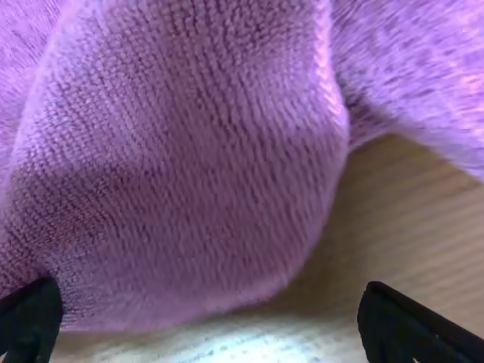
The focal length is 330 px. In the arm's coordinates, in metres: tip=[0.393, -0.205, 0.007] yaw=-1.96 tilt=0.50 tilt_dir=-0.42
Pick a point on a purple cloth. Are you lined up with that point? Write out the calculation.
Purple cloth: at (122, 134)
Spot straight below the gripper: (203, 291)
Gap right in the picture ≈ -0.021 m
Gap up in the picture ≈ 0.046 m
Picture right, in the arm's axes = (cos(yaw), sin(yaw)) = (cos(-1.96), sin(-1.96)) = (-0.379, -0.925)
Picture up, in the arm's axes = (-sin(yaw), cos(yaw)) = (0.925, -0.379)
Move = gap right × picture right + gap up × picture up = -0.021 × (-0.379, -0.925) + 0.046 × (0.925, -0.379) = (0.051, 0.002) m
Target = tip + move = (0.393, -0.205) + (0.051, 0.002) = (0.444, -0.203) m
Distance to move = √(0.051² + 0.002²) = 0.051 m
Lined up (within 0.02 m)? 0.051 ≥ 0.02, so no
